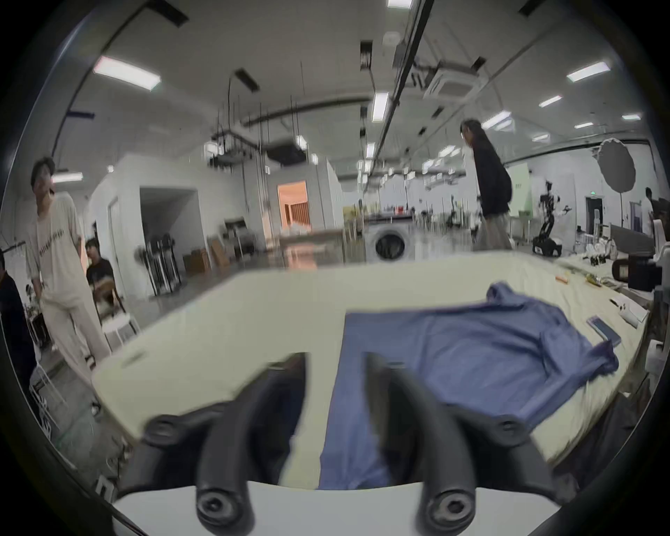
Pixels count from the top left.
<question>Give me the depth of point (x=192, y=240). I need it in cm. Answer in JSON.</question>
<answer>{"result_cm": 484.8}</answer>
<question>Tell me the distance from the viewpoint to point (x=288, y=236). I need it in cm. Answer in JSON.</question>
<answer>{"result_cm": 233.3}</answer>
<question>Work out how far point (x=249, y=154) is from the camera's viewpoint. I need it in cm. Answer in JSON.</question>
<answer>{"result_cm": 560.6}</answer>
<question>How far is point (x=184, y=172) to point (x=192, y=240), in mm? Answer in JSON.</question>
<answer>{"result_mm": 2010}</answer>
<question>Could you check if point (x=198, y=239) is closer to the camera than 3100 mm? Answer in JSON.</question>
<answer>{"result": false}</answer>
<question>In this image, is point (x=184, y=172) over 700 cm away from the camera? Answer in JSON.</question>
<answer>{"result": false}</answer>
